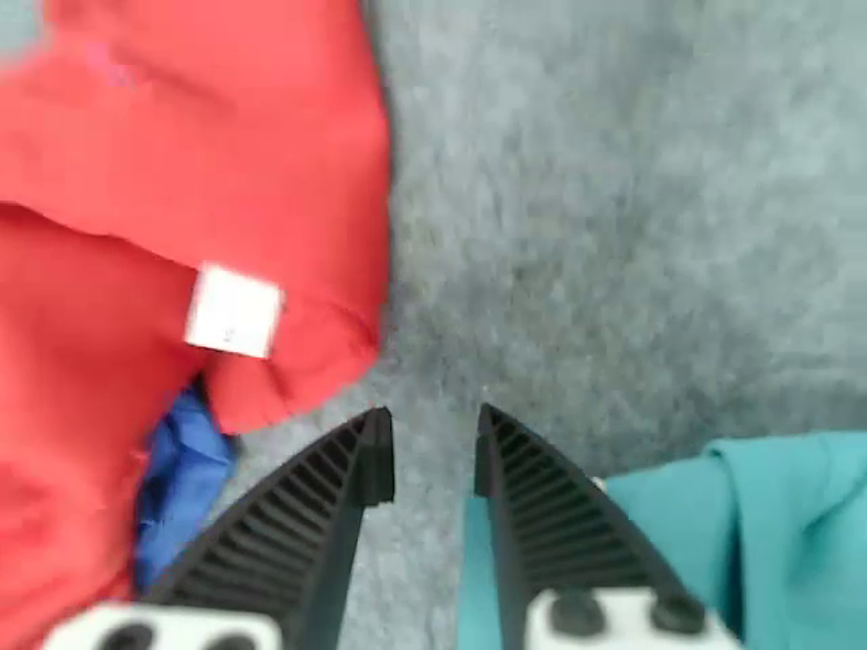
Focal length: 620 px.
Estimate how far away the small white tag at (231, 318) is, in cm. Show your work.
Real span ≈ 2.0 cm
Opposite edges: (224, 351), (242, 275)
Span in pixels = √((242 - 224)² + (351 - 275)²) = 78 px
Distance from the camera = focal length × real span / span in pixels = 620 × 2.0 / 78 = 15.9 cm
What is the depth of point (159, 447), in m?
0.159
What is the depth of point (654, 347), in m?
0.150
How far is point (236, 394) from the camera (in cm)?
16.0
